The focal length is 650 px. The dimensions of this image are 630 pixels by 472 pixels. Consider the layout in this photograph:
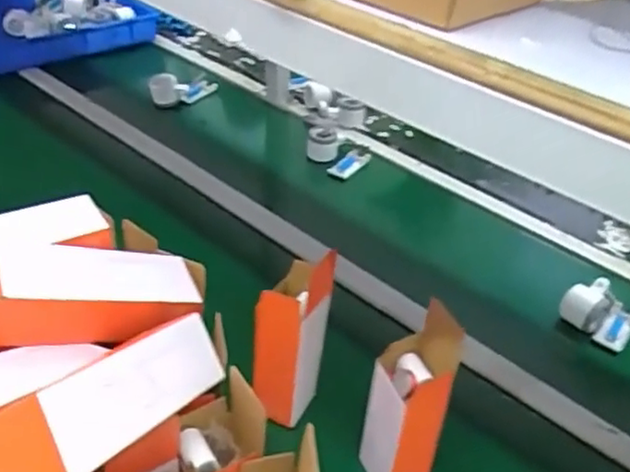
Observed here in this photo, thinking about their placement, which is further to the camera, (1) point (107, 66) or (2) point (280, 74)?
(1) point (107, 66)

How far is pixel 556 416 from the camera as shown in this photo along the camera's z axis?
2.662 feet

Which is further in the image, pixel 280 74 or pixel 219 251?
pixel 280 74

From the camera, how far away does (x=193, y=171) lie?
125.9cm

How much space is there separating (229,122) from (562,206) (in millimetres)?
796

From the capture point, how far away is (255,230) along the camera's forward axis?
112.9 centimetres

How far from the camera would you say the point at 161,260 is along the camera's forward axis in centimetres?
64.2

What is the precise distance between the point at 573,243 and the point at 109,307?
0.819 m

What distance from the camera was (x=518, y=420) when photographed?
815 mm

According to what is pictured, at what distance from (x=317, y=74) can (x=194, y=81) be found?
1.037m

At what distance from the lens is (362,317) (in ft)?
3.232

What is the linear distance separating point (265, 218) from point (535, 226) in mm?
485

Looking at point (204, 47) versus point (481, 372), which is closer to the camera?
point (481, 372)

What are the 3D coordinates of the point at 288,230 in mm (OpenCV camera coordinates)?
(-45, -10, 1109)

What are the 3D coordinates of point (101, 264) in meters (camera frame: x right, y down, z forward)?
(-0.200, 0.026, 0.621)

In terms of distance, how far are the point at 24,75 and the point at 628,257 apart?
1348 mm

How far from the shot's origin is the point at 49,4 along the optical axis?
1743mm

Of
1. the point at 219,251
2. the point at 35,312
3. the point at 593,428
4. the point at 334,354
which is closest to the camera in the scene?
the point at 35,312

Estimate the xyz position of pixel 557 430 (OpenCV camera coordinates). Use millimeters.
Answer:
(302, 242, 800)

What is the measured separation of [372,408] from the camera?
66.9 cm

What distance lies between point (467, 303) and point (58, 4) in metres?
1.362

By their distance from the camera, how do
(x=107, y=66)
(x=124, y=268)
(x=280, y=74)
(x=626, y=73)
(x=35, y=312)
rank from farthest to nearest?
(x=107, y=66)
(x=280, y=74)
(x=124, y=268)
(x=35, y=312)
(x=626, y=73)

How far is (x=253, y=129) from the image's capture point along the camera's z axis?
1534mm
